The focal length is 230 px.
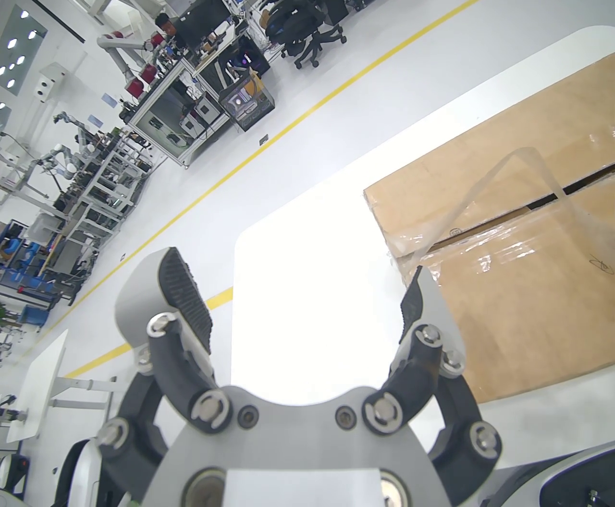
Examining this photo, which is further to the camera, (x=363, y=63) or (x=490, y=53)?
(x=363, y=63)

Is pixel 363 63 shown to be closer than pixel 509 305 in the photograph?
No

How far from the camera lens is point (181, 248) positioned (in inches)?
90.66

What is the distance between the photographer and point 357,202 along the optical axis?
1.655 ft

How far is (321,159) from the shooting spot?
1.67m

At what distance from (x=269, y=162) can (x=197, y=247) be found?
1031 millimetres

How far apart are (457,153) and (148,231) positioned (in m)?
3.62

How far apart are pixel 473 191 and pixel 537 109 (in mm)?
118

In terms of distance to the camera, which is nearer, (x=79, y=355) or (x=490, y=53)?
(x=490, y=53)

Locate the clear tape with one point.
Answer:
[485,259]

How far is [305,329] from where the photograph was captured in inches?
17.44

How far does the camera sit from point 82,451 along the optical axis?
3.989ft

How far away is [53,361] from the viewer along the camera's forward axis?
1230 millimetres

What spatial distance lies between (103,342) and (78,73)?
20.863ft

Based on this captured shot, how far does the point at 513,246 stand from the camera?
18.1 centimetres

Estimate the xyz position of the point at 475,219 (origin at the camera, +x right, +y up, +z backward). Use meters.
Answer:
(0.165, 0.034, -0.208)

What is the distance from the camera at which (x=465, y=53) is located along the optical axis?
1.36m

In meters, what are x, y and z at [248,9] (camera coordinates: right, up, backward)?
(-0.874, 4.278, -3.669)
